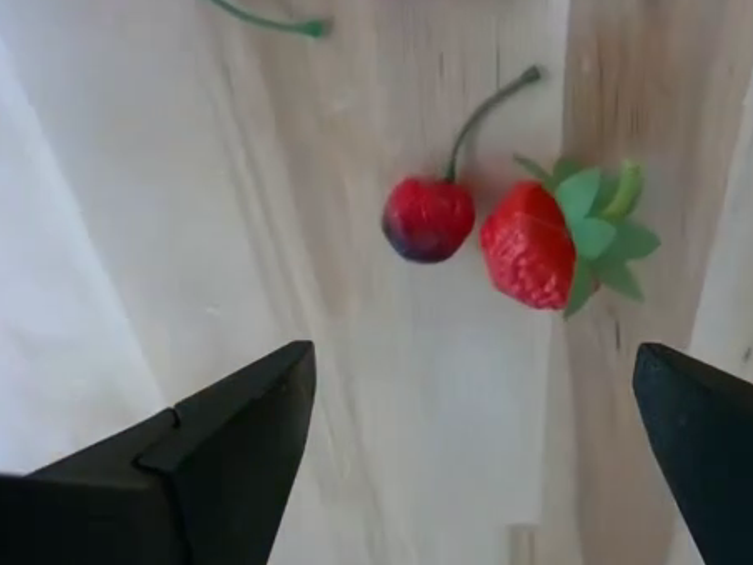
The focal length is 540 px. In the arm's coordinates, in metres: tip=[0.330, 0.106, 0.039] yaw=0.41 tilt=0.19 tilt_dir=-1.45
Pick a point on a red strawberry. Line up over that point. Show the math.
Red strawberry: pixel (535, 245)
Going straight down, the gripper lands at: (486, 279)
Offset right in the image: about 0.011 m
Offset up in the image: about 0.013 m
Image right, in the arm's axes = (cos(yaw), sin(yaw)) = (cos(0.41), sin(0.41)) = (0.917, 0.399)
Image up, in the arm's axes = (-sin(yaw), cos(yaw)) = (-0.399, 0.917)
Move = offset right * image right + offset up * image up = 0.011 * (0.917, 0.399) + 0.013 * (-0.399, 0.917) = (0.005, 0.016) m
Target = tip + move = (0.330, 0.106) + (0.005, 0.016) = (0.335, 0.122) m
Distance to move = sqrt(0.005^2 + 0.016^2) = 0.017 m
Lined up to begin with (within 0.02 m)? 0.017 < 0.02, so yes
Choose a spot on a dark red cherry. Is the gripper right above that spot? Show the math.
Dark red cherry: pixel (430, 219)
Going straight down, the gripper lands at: (486, 279)
Offset right in the image: about -0.014 m
Offset up in the image: about 0.016 m
Image right, in the arm's axes = (cos(yaw), sin(yaw)) = (cos(0.41), sin(0.41)) = (0.917, 0.399)
Image up, in the arm's axes = (-sin(yaw), cos(yaw)) = (-0.399, 0.917)
Move = offset right * image right + offset up * image up = -0.014 * (0.917, 0.399) + 0.016 * (-0.399, 0.917) = (-0.019, 0.009) m
Target = tip + move = (0.330, 0.106) + (-0.019, 0.009) = (0.311, 0.115) m
Distance to move = sqrt((-0.019)^2 + 0.009^2) = 0.021 m
Lined up (within 0.02 m)? 0.021 >= 0.02, so no
